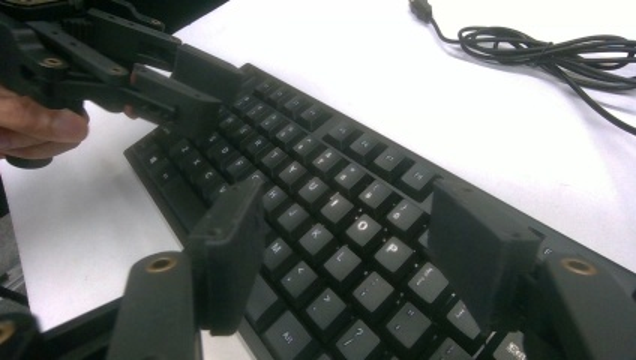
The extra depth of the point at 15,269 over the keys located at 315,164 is eighty-seven centimetres.
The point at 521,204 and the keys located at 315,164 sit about eleven centimetres from each other.
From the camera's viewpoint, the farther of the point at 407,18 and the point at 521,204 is the point at 407,18.
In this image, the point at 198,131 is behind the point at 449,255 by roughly eight centimetres.
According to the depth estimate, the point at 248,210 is eight centimetres from the camera.
